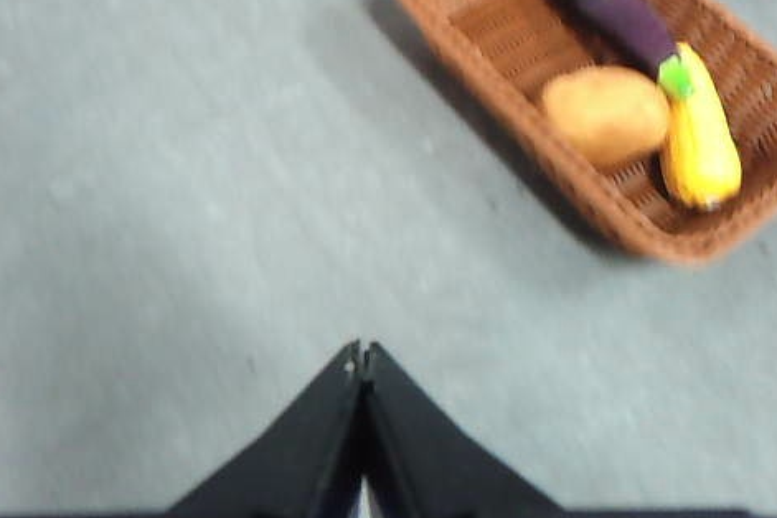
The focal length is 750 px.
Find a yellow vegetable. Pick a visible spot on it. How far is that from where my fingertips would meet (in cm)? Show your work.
Where the fingertips would meet: pixel (361, 366), depth ≈ 13.3 cm
Yellow vegetable: pixel (700, 137), depth ≈ 48.8 cm
Ahead = object depth - fingertip depth = 48.8 - 13.3 = 35.5 cm
Right of the fingertips ≈ 22.0 cm
Down from the fingertips ≈ -7.8 cm
Distance = sqrt(ahead^2 + right^2 + down^2) = sqrt(35.5^2 + 22.0^2 + (-7.8)^2) = 42.5 cm
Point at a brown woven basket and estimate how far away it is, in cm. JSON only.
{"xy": [482, 7], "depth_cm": 60.1}
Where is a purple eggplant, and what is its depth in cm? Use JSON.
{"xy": [612, 4], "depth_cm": 54.6}
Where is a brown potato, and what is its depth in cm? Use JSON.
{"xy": [606, 114], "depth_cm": 48.4}
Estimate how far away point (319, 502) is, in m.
0.08
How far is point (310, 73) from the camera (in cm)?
55.6
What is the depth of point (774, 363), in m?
0.47
